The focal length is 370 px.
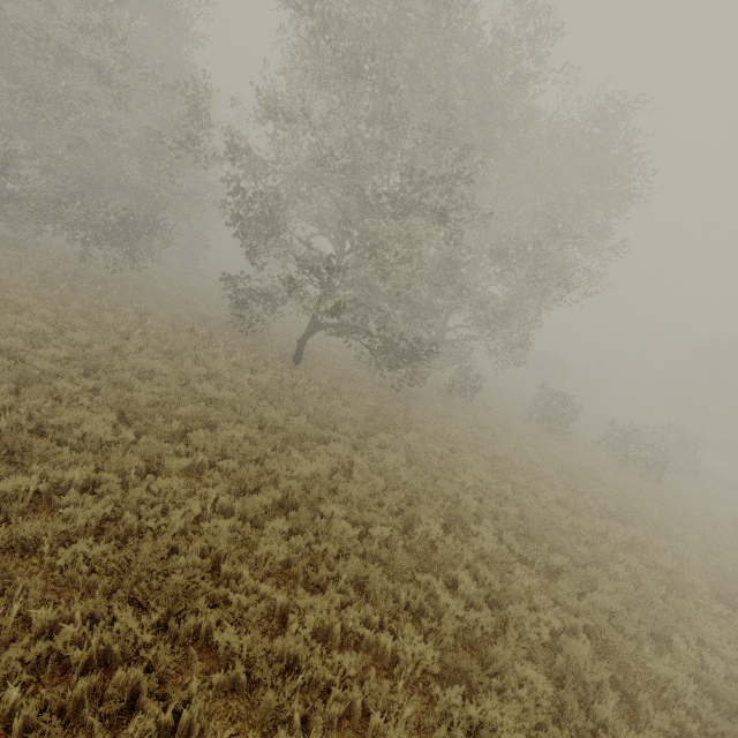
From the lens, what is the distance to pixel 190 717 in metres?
3.67

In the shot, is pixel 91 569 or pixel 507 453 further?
pixel 507 453

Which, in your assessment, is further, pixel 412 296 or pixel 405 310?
pixel 405 310

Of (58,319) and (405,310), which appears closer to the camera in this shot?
(58,319)

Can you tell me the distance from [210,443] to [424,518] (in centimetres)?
503

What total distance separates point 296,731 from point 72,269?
23.3 meters

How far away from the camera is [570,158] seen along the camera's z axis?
59.3 feet

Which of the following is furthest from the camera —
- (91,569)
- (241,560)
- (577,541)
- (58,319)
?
(58,319)

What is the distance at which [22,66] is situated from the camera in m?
13.2

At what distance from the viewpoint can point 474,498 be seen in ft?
35.9

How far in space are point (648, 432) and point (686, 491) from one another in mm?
6346

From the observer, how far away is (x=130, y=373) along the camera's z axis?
9977mm

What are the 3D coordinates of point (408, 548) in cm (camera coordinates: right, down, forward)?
(84, 380, 782)

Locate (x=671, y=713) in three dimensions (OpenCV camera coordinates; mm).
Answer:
(4800, 5458, 5852)

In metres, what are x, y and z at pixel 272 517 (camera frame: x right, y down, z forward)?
(-1.89, 2.91, 7.26)

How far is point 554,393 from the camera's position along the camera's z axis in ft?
84.7

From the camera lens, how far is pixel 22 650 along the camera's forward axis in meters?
3.55

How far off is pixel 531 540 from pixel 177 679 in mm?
8547

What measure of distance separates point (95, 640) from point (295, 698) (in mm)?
2235

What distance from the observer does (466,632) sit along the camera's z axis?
6.12 meters

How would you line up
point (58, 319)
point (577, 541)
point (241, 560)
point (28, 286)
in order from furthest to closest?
1. point (28, 286)
2. point (58, 319)
3. point (577, 541)
4. point (241, 560)

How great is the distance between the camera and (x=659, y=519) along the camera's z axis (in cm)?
1561
